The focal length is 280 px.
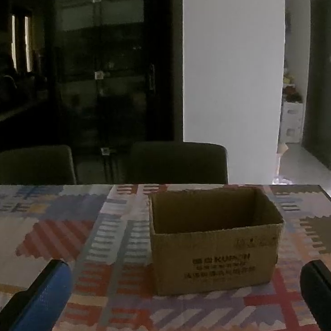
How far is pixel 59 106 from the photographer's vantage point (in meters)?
1.75

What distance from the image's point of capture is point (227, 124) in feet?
5.36

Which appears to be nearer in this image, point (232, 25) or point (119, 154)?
point (232, 25)

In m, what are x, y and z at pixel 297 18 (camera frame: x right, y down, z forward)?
(1.843, -2.153, 3.247)

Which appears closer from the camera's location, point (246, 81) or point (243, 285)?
point (243, 285)

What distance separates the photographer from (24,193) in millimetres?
923

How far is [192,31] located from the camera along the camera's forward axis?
1434 mm

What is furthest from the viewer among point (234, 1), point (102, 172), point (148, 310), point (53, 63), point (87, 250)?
point (102, 172)

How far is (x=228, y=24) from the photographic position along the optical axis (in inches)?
55.38

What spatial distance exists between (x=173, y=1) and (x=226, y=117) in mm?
765

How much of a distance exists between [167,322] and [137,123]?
1.45 meters

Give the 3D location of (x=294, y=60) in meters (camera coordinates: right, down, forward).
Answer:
(1.875, -1.589, 3.575)

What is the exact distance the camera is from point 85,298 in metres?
0.48

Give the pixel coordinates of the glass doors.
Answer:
(95,57)

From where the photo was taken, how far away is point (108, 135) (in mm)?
1817

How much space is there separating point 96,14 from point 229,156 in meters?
1.24

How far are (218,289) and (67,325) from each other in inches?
11.64

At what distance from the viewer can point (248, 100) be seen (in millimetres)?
1572
